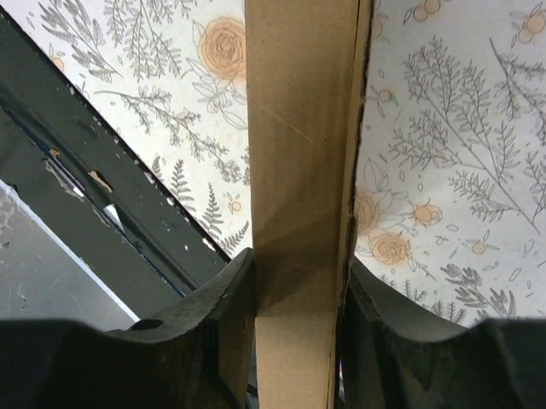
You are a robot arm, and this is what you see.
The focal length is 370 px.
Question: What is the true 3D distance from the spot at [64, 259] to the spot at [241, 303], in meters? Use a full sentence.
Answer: The estimated distance from the spot at [241, 303] to the spot at [64, 259] is 0.34m.

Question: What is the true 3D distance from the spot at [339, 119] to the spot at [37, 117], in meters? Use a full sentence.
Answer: The estimated distance from the spot at [37, 117] to the spot at [339, 119] is 0.31m.

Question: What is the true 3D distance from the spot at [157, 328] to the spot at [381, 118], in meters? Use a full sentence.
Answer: The estimated distance from the spot at [381, 118] to the spot at [157, 328] is 0.22m.

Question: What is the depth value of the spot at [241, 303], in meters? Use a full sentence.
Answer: Along the camera's viewing axis, the spot at [241, 303] is 0.09m out.

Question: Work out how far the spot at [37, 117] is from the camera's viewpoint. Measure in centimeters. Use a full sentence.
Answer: In this image, the depth of the spot at [37, 117] is roughly 32cm.

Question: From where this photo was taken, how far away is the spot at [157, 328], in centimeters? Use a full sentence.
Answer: From the viewpoint of this photo, the spot at [157, 328] is 7cm away.

